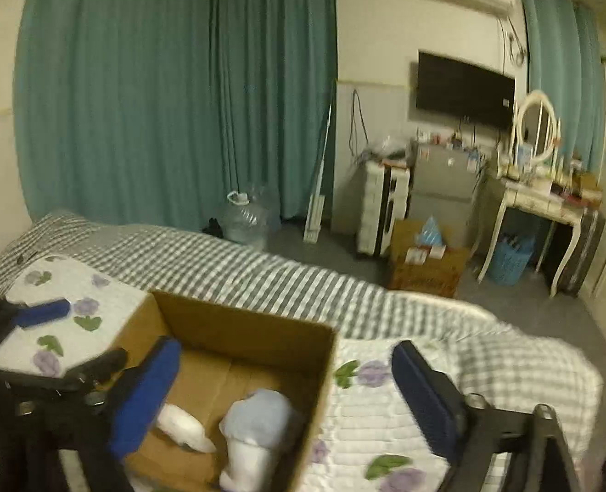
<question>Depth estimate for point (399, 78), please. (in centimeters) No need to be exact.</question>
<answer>161 cm.</answer>
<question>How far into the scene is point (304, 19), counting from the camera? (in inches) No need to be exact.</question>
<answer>63 in.</answer>
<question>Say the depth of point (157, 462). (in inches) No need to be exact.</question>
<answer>9 in.</answer>
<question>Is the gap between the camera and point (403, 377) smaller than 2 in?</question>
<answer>No.</answer>
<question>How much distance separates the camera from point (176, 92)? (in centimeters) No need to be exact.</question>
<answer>149 cm.</answer>
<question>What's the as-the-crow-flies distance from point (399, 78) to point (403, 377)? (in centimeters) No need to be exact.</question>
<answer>202 cm.</answer>
